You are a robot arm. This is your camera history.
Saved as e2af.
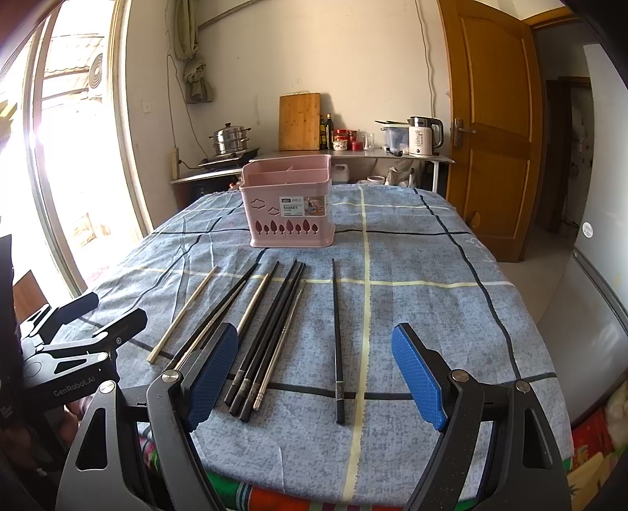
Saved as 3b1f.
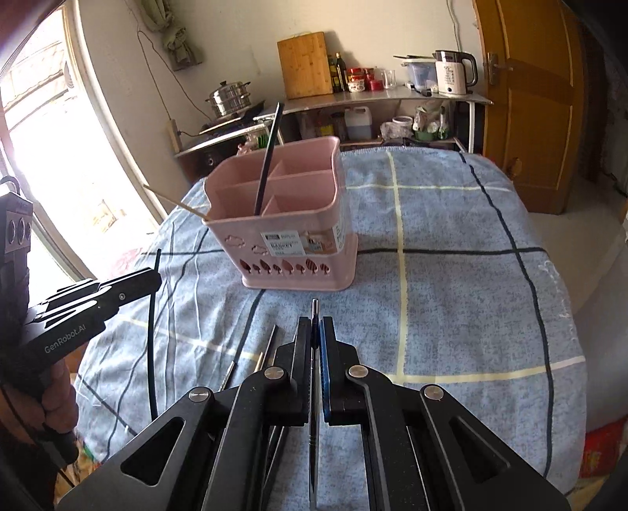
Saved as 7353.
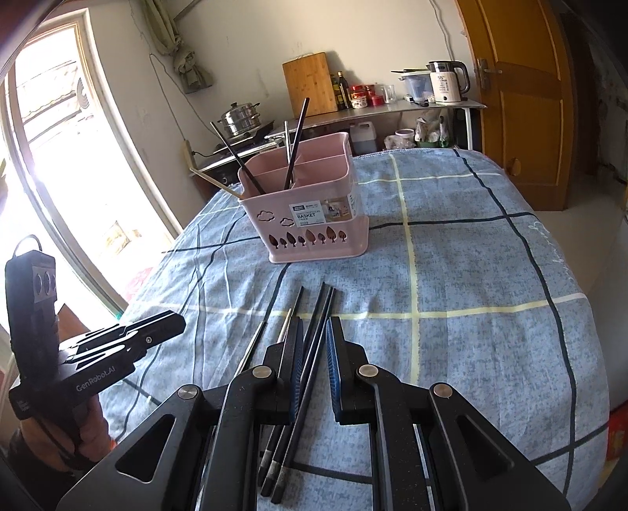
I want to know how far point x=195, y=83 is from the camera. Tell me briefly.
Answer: Point x=195, y=83 lies at roughly 129.2 centimeters from the camera.
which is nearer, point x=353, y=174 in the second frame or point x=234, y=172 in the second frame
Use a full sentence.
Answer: Of point x=234, y=172 in the second frame and point x=353, y=174 in the second frame, the one nearer the lens is point x=234, y=172 in the second frame.
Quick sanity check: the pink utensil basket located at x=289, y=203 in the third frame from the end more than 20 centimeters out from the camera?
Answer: yes
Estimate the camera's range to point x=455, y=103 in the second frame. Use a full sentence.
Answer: The camera is separated from point x=455, y=103 in the second frame by 103.2 centimeters.
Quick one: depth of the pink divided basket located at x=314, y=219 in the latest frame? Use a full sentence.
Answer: The depth of the pink divided basket located at x=314, y=219 in the latest frame is 29.5 centimeters.
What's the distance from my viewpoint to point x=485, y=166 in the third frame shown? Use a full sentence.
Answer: The depth at point x=485, y=166 in the third frame shown is 38.7 centimeters.
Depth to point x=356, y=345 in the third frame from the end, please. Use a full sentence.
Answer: Point x=356, y=345 in the third frame from the end appears at a camera distance of 22.8 centimeters.
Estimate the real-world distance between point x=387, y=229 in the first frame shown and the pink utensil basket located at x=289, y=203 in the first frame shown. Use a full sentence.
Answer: The real-world distance between point x=387, y=229 in the first frame shown and the pink utensil basket located at x=289, y=203 in the first frame shown is approximately 19.1 centimeters.
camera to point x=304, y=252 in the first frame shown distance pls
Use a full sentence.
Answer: In camera coordinates, point x=304, y=252 in the first frame shown has a depth of 38.8 centimeters.
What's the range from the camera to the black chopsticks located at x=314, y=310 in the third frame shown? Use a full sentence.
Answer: The estimated depth of the black chopsticks located at x=314, y=310 in the third frame shown from the camera is 26.8 centimeters.
